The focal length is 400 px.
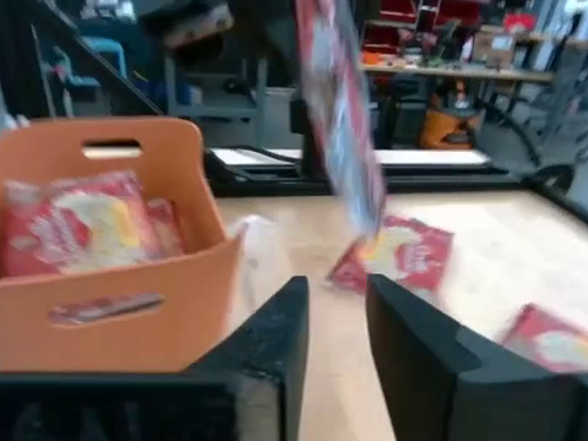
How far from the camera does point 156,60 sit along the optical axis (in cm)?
235.8

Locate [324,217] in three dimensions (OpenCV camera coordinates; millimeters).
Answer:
(39, -4, 521)

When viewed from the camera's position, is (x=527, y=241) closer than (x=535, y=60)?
Yes

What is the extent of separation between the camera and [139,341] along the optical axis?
258 millimetres

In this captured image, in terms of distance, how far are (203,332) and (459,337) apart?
0.804 ft

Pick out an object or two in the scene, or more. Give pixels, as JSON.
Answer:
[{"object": "packet", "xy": [339, 110]}]

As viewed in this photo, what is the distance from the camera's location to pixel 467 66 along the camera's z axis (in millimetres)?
3003

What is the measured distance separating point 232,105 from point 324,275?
264.1cm

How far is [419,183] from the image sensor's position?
0.60 m

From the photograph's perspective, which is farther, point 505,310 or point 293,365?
point 505,310

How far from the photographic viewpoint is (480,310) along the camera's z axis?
38.2 cm

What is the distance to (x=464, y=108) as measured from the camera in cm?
288.6

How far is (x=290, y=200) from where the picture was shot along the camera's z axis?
55.5 centimetres

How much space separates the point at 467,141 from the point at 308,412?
9.763 feet

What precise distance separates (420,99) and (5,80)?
2.85 meters

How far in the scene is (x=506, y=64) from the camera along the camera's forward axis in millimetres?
3146

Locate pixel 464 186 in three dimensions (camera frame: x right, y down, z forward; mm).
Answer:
(271, -53, 626)

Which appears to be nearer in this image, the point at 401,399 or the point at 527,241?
the point at 401,399
